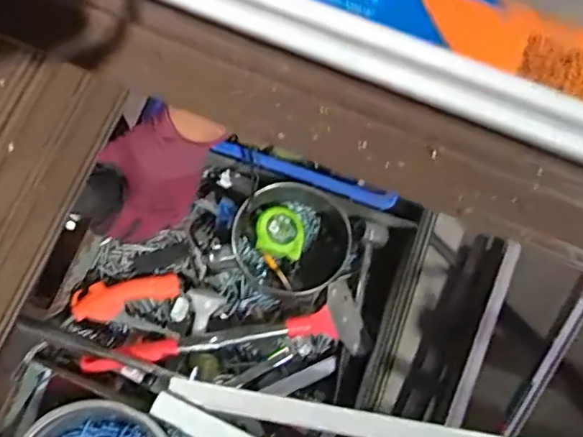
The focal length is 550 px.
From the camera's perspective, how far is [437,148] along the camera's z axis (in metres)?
0.233

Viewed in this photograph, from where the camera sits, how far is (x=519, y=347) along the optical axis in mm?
1296

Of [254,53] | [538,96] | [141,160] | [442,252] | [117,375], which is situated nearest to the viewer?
[538,96]

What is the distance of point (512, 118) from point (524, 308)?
1215 mm

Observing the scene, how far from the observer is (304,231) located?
744 millimetres

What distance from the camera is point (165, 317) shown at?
29.16 inches

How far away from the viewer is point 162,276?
2.399ft

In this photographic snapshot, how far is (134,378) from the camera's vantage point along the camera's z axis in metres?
0.699

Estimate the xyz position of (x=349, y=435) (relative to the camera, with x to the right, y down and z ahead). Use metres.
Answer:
(0.067, 0.253, 0.641)

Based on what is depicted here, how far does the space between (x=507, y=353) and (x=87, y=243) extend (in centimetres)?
101.9

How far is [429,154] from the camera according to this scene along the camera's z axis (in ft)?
0.771

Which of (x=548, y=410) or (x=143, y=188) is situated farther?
(x=548, y=410)

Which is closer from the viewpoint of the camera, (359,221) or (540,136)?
(540,136)

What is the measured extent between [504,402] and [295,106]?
1271 mm

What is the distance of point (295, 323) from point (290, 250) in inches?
3.81

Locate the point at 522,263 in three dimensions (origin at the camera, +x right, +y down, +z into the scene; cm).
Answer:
(51.9, 10.1, 126.6)

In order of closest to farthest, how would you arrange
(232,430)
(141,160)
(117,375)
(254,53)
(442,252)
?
(254,53) → (141,160) → (232,430) → (117,375) → (442,252)

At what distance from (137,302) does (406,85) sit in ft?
2.040

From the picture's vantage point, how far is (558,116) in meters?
0.174

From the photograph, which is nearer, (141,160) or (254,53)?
(254,53)

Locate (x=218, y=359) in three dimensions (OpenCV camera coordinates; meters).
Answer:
(-0.097, 0.187, 0.721)

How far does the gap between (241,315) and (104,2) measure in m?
0.570

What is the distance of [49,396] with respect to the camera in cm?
68.7
